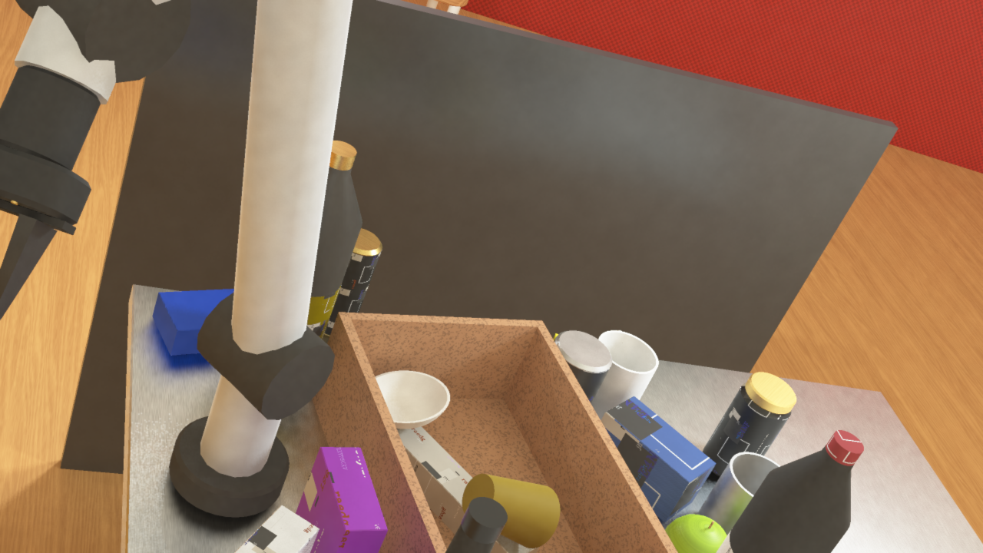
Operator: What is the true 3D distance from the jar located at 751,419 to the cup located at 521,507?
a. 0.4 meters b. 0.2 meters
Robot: a
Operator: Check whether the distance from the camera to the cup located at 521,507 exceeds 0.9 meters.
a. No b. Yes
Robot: b
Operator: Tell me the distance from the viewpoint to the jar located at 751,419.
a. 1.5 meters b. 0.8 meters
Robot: a
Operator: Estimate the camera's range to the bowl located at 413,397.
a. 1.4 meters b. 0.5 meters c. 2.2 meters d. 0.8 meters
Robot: a
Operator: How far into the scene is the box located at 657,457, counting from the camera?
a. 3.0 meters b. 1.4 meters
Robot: b
